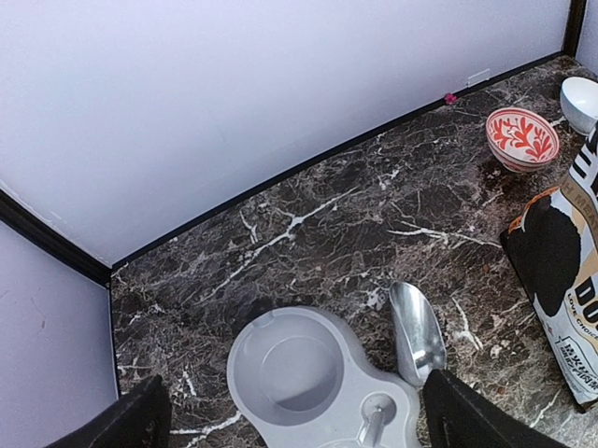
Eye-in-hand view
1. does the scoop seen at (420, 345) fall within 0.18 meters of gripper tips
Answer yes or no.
No
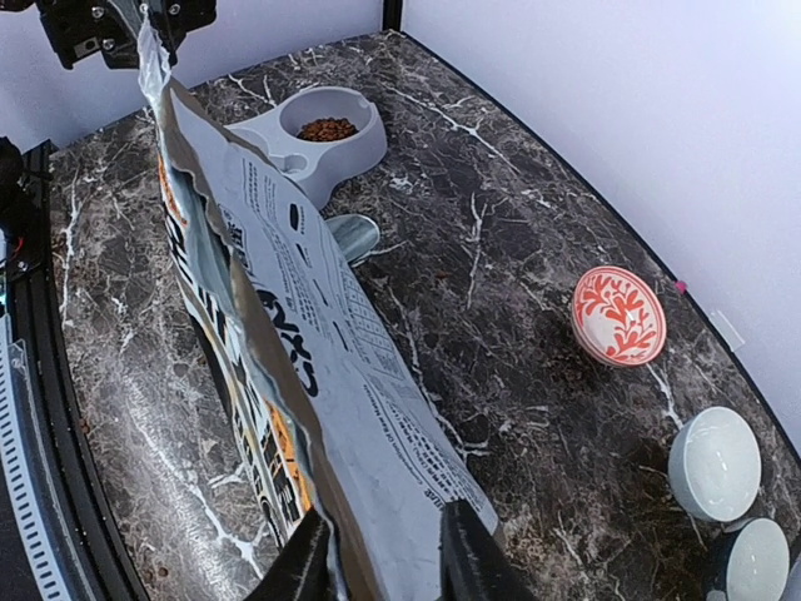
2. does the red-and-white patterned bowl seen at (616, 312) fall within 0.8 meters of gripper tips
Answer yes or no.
Yes
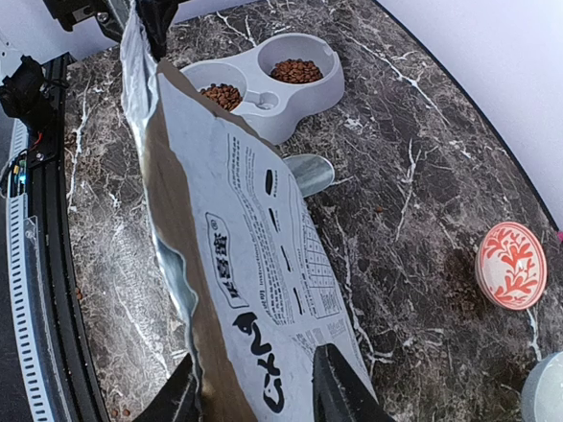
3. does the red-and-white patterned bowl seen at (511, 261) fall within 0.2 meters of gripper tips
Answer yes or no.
No
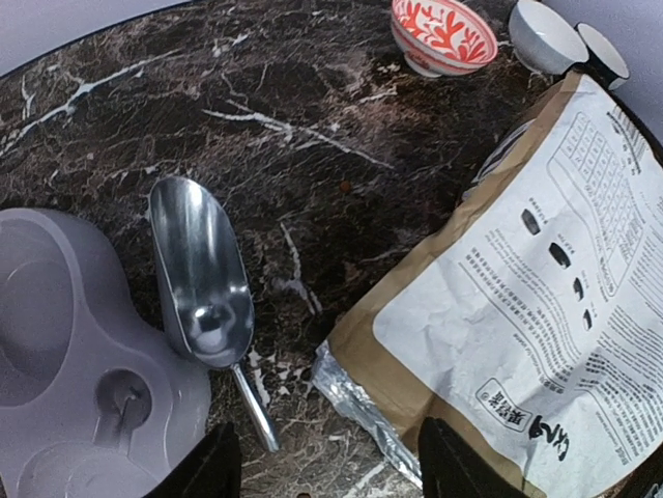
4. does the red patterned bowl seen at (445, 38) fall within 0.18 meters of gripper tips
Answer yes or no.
No
